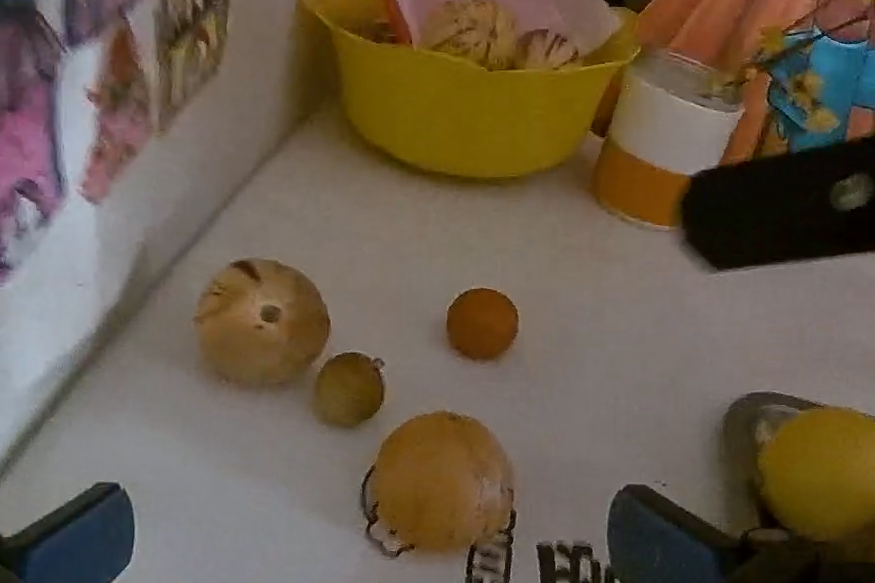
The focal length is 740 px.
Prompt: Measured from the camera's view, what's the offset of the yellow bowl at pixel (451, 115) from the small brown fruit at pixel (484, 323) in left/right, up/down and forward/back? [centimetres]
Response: 0.4 centimeters to the left / 11.6 centimeters up / 8.9 centimeters forward.

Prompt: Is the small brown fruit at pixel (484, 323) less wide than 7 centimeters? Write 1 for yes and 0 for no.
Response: 1

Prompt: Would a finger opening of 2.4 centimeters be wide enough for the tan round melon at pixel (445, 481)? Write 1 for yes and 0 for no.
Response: 0

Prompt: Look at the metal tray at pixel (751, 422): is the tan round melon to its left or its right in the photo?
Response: Left.

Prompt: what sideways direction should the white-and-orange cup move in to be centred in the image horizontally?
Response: Left.

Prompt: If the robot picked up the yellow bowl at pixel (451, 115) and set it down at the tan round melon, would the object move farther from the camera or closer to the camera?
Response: Closer.

